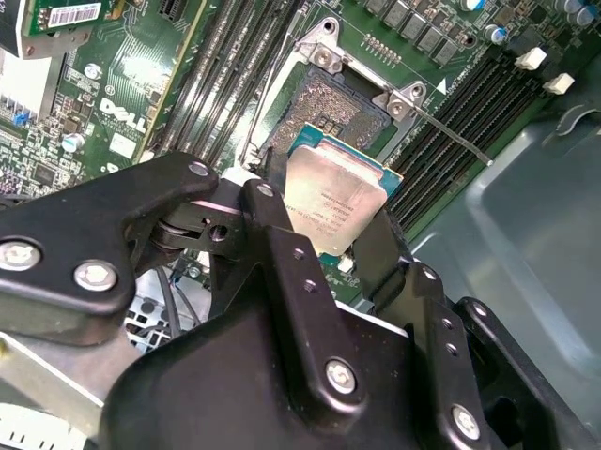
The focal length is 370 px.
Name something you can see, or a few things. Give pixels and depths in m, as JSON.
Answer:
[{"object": "cpu", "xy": [334, 199], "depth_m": 0.149}]

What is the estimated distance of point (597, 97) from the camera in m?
0.173

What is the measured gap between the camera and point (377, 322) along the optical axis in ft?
0.304

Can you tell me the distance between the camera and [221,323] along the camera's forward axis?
0.069 m

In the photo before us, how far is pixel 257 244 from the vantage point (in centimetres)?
9.1

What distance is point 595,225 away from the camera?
0.487ft

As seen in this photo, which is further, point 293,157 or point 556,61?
point 556,61

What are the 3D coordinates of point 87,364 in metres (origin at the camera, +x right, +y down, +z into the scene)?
(-0.033, 0.022, 0.058)

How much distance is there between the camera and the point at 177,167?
0.101 m

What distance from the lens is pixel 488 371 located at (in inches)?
3.94

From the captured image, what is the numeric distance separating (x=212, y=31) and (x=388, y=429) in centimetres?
18.0

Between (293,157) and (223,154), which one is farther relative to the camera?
(223,154)

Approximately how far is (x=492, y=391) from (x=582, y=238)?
93 millimetres

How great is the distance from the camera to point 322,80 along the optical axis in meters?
0.190

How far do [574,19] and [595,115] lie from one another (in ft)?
0.149

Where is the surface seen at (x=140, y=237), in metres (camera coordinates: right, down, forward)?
(-0.037, 0.003, 0.086)

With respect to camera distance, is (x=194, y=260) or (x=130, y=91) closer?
(x=130, y=91)

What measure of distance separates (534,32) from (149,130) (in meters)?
0.189
